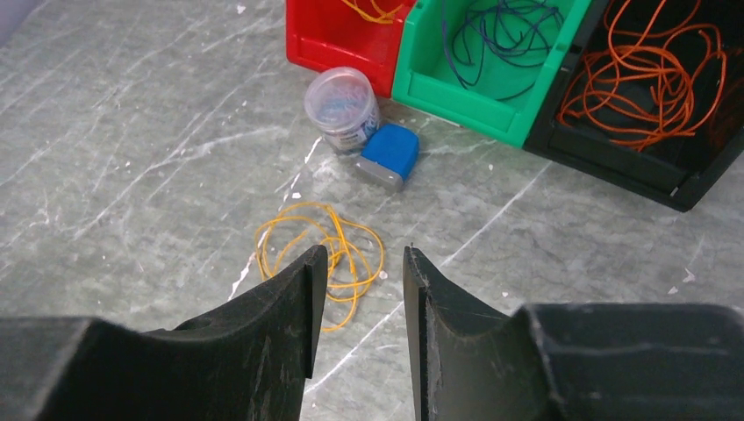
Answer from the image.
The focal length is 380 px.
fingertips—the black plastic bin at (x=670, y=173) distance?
237 millimeters
